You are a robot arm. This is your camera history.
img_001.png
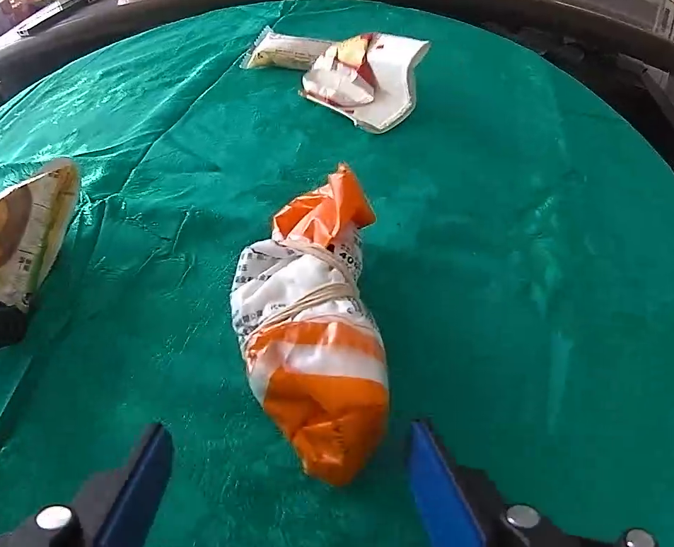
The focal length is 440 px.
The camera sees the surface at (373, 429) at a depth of 11.0 cm.
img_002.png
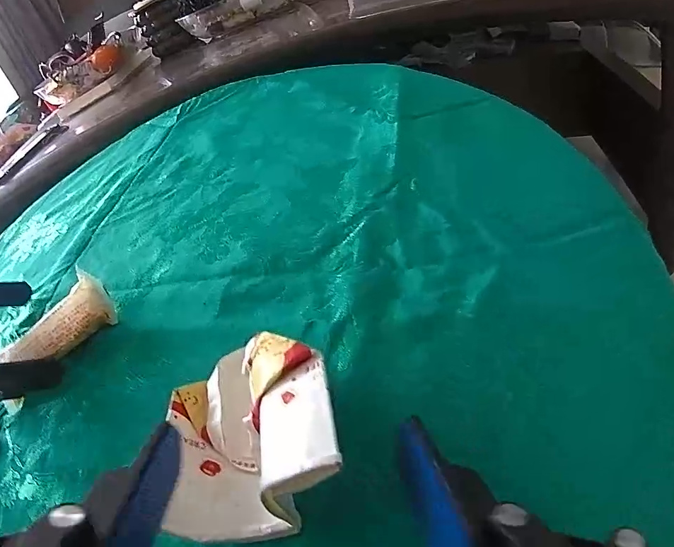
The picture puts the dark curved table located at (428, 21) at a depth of 41.4 cm.
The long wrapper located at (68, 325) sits 21.2 cm from the camera.
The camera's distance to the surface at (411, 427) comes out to 11.5 cm.
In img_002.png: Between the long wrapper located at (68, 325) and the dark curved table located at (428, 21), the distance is 44.7 cm.
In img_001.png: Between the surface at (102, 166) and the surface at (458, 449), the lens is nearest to the surface at (458, 449).
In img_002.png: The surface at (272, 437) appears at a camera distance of 11.0 cm.
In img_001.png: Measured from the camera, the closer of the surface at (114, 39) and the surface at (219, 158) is the surface at (219, 158).
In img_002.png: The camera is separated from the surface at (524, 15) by 39.3 cm.
